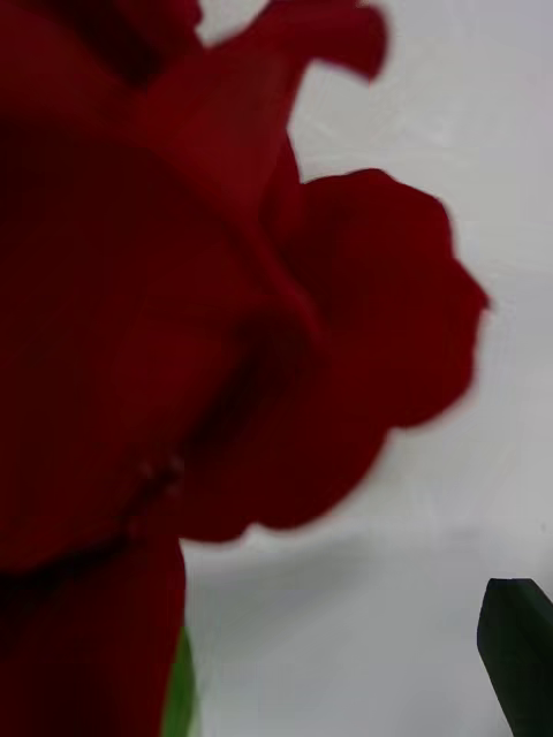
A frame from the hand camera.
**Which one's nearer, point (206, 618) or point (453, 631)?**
point (206, 618)

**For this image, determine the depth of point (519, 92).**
8.9 centimeters

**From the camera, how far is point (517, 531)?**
13.7 centimeters

